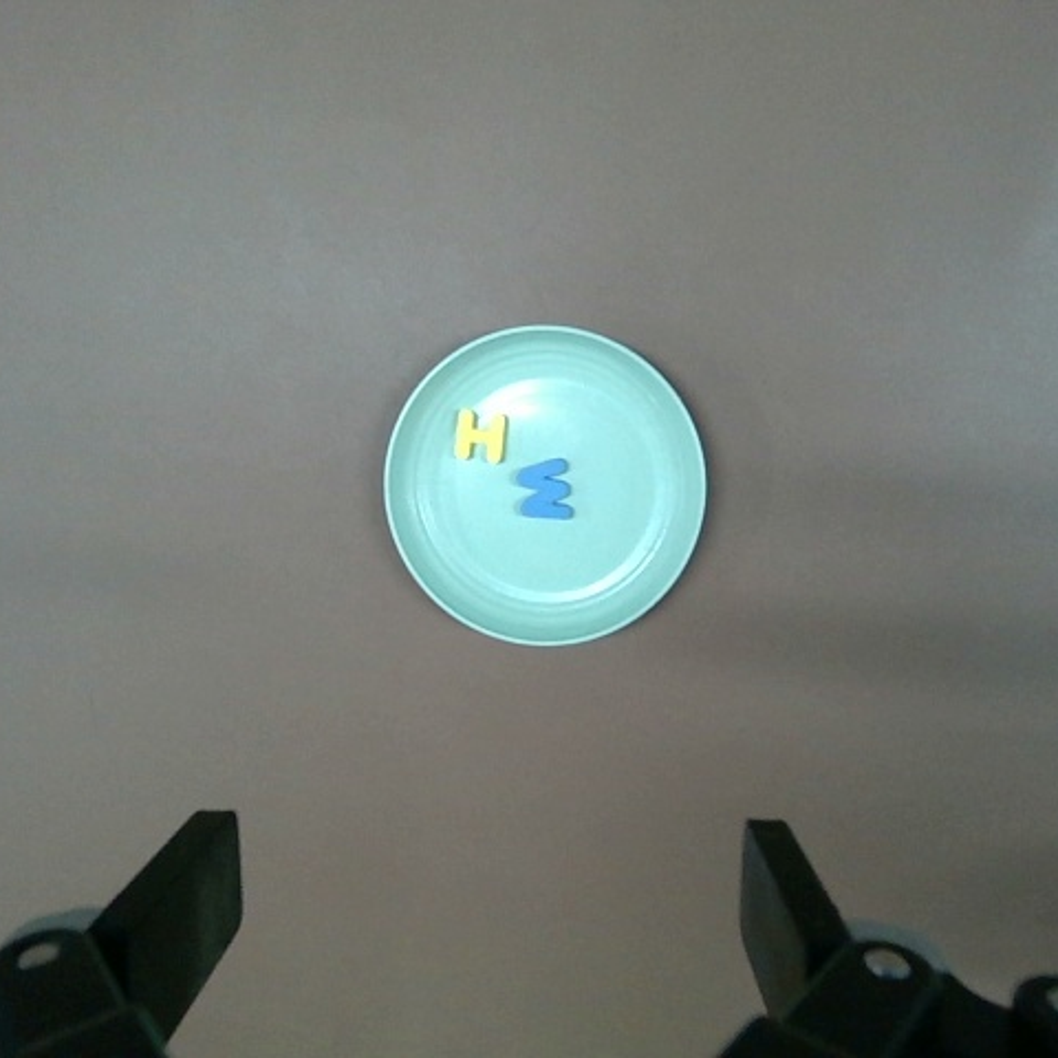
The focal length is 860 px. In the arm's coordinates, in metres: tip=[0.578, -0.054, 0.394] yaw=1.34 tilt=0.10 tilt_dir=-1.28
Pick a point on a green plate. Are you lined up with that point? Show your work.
Green plate: at (607, 574)
Where the gripper would land: (585, 550)
Offset right in the picture ≈ 0.014 m
Offset up in the picture ≈ -0.016 m
Picture right, in the arm's axes = (cos(yaw), sin(yaw)) = (cos(1.34), sin(1.34)) = (0.229, 0.973)
Picture up, in the arm's axes = (-sin(yaw), cos(yaw)) = (-0.973, 0.229)
Move = offset right × picture right + offset up × picture up = 0.014 × (0.229, 0.973) + (-0.016) × (-0.973, 0.229) = (0.019, 0.010) m
New position = tip + move = (0.578, -0.054) + (0.019, 0.010) = (0.597, -0.044) m
Distance to move = √(0.019² + 0.010²) = 0.021 m
Lined up (within 0.02 m)? 0.021 ≥ 0.02, so no
